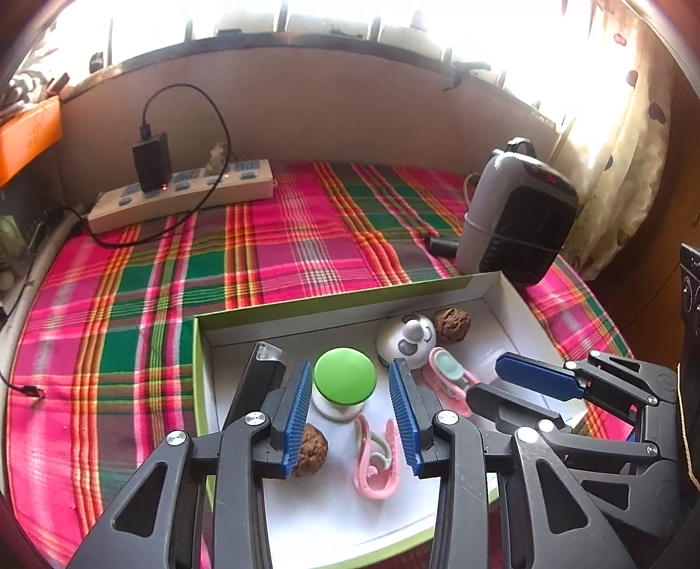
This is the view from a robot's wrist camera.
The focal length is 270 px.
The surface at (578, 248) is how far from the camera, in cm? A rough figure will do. 57 centimeters
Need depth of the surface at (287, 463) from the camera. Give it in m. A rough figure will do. 0.07 meters
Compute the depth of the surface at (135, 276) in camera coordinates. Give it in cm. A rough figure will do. 19 centimeters
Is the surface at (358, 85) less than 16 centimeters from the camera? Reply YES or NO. NO
